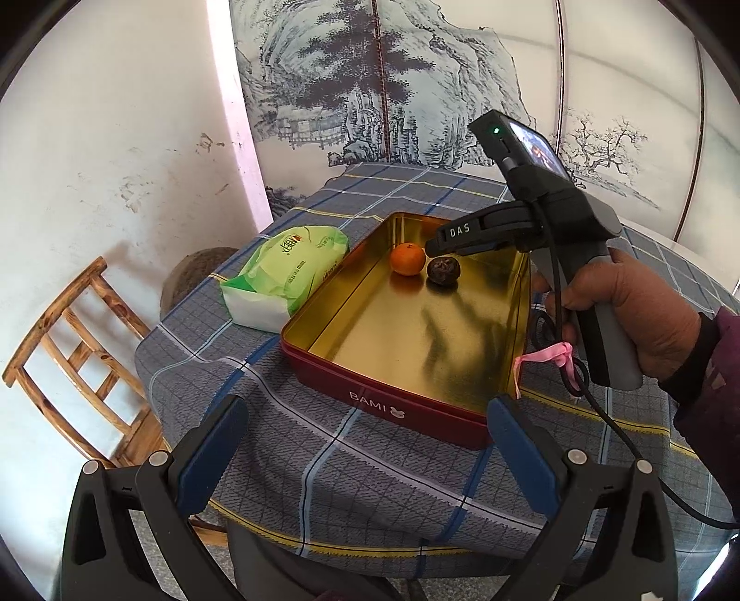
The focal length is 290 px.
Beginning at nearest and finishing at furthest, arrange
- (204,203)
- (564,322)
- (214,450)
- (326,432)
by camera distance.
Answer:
1. (214,450)
2. (564,322)
3. (326,432)
4. (204,203)

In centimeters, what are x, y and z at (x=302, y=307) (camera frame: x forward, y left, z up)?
(22.7, 5.4, 0.5)

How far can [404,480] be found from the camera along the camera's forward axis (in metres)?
0.167

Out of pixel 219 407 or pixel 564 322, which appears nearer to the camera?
pixel 219 407

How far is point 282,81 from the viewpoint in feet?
2.102

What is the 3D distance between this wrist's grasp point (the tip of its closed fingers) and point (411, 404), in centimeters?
5.3

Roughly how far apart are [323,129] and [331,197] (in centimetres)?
39.7

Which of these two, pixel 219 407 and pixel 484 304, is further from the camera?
pixel 484 304

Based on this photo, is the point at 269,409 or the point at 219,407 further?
the point at 269,409

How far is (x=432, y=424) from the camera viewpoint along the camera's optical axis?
17.6 centimetres

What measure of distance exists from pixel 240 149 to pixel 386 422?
108.5 cm

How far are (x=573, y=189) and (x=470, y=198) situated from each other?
1.417ft

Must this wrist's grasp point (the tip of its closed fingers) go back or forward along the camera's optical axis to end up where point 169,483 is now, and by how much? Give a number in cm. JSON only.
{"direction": "back", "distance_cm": 7.7}

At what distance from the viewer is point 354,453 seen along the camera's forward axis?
18.5 centimetres

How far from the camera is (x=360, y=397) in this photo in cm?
19.6

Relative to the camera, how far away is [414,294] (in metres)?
0.310

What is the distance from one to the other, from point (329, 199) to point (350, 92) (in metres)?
0.421

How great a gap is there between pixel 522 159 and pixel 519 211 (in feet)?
0.127

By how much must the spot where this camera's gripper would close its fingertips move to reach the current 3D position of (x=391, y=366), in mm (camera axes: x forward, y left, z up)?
(113, -21, -12)

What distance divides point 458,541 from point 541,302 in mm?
253

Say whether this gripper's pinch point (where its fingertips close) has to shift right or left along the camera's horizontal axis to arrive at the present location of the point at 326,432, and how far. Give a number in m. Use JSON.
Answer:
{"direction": "left", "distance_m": 0.031}

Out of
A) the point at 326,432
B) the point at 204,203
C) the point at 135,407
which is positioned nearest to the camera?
the point at 326,432

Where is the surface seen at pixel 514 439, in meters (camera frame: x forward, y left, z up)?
(0.079, -0.049, -0.042)

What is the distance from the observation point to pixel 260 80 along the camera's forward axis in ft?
2.114

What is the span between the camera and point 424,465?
0.571 ft

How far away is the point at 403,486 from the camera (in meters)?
0.164

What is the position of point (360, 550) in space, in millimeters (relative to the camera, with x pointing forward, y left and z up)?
(160, 6, -180)
